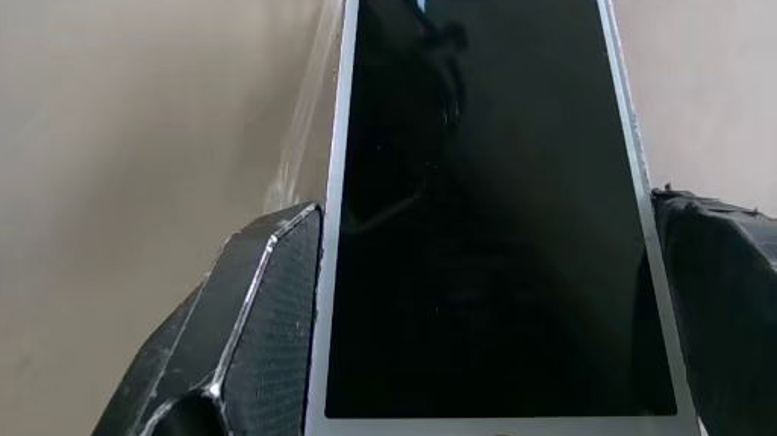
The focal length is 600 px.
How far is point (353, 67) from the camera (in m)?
0.120
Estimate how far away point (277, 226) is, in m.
0.085
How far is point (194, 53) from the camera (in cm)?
17.1
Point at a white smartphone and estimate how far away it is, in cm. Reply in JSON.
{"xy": [500, 394], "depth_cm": 8.5}
